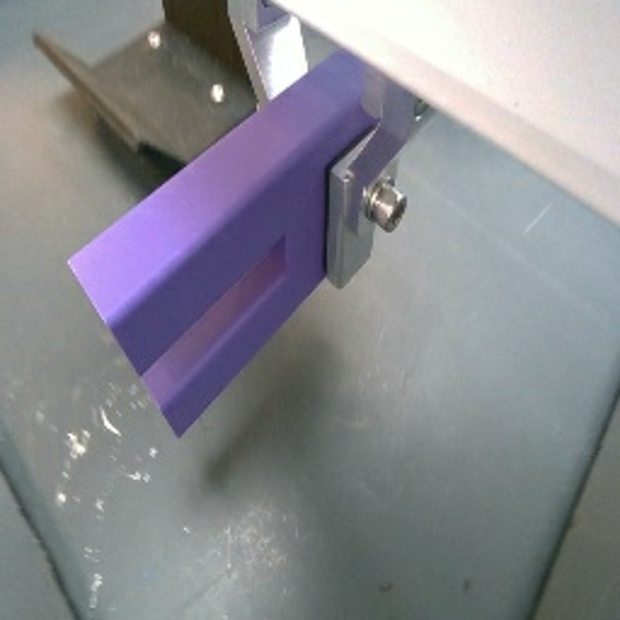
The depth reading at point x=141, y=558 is 16 cm.
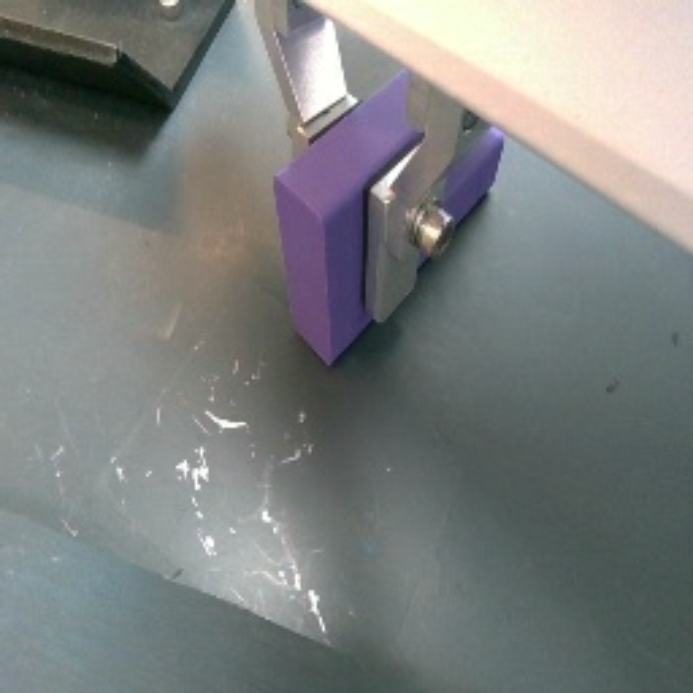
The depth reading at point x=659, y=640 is 12 cm.
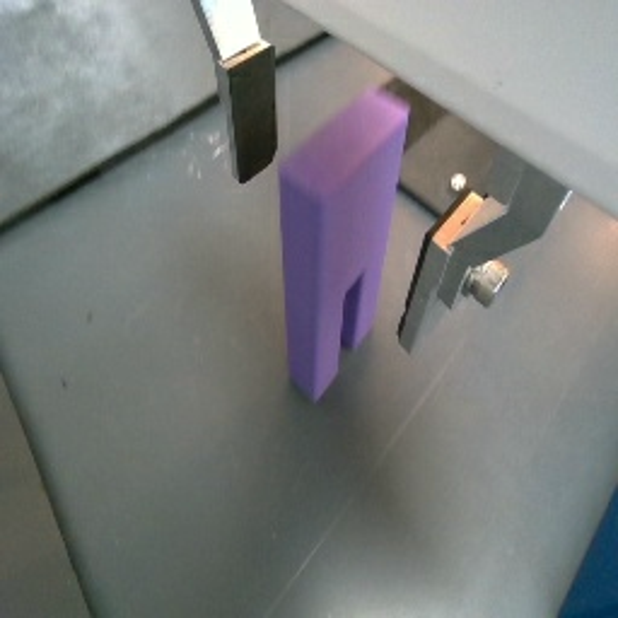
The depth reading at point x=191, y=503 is 17 cm.
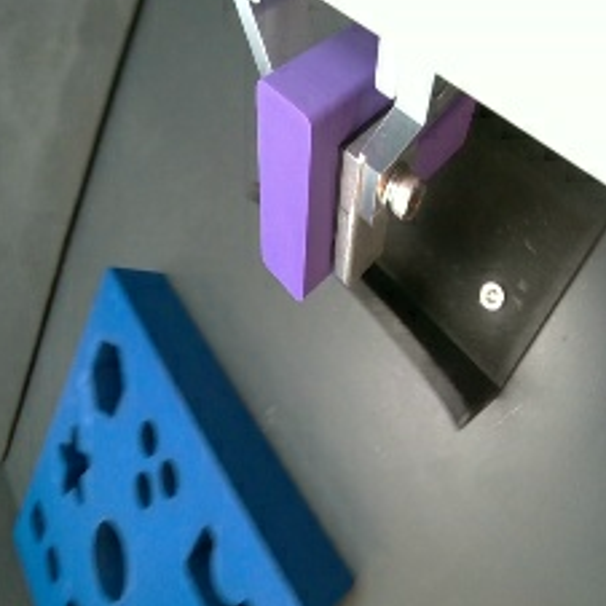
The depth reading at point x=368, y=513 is 24 cm.
